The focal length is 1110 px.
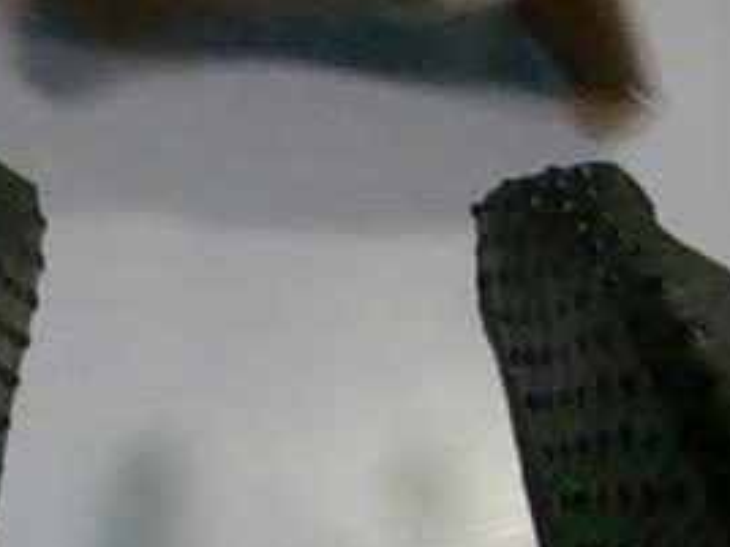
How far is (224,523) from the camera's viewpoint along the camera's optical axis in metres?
0.21

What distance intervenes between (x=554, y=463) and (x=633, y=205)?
2.1cm

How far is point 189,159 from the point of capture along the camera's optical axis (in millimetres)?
283

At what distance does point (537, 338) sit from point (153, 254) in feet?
0.56

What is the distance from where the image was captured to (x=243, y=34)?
0.33m

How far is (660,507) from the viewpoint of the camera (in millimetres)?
76

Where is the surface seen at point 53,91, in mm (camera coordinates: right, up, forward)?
(-84, 49, 289)

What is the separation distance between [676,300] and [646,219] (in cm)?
1.1

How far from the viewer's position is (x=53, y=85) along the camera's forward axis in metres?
0.29

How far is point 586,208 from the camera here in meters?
0.09

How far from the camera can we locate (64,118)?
0.28 m

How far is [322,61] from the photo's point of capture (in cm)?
32.6

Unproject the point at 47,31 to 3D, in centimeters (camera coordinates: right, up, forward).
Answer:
(-9.2, 7.0, 30.8)

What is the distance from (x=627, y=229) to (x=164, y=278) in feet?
0.58

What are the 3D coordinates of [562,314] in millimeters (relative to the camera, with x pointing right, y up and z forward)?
(15, -3, 92)

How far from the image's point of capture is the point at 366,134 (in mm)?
307
